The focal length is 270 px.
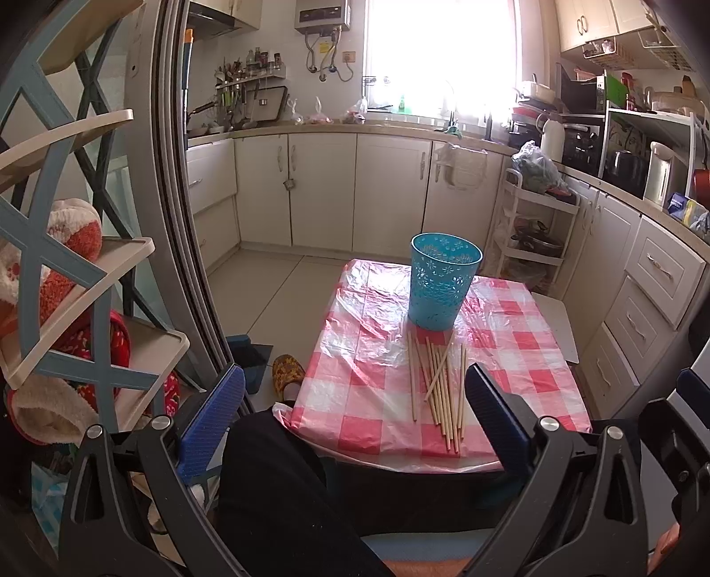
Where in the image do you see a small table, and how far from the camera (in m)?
(382,399), 0.384 m

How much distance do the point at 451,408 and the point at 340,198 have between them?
1.258 m

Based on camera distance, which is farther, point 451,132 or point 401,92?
point 401,92

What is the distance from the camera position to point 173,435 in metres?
0.061

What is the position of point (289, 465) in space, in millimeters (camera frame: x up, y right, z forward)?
(-217, -77, 277)

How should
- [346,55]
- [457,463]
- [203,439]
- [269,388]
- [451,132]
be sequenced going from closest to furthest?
[203,439]
[457,463]
[269,388]
[451,132]
[346,55]

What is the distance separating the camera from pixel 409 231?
143.6cm

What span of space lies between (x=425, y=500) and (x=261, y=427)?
56.8 cm

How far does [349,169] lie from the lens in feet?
4.314

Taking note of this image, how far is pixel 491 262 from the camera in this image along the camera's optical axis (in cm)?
126.0

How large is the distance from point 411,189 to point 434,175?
0.141 metres

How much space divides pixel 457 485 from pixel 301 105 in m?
2.195

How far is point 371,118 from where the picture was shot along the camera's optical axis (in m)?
1.616

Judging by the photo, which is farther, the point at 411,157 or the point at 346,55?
the point at 346,55

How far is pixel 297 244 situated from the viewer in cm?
162.1

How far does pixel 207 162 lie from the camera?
112.5cm

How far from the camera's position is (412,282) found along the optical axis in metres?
0.512

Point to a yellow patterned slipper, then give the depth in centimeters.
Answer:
[288, 375], 81.5 centimeters

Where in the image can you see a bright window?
(439,52)

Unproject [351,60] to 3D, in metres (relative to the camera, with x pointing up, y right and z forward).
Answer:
(1.543, -0.014, 1.374)

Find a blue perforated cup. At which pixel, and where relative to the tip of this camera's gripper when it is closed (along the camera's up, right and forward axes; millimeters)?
(441, 281), offset (47, 152, 320)

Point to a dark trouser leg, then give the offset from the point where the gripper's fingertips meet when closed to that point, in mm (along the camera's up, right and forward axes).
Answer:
(275, 487), offset (-191, -88, 109)
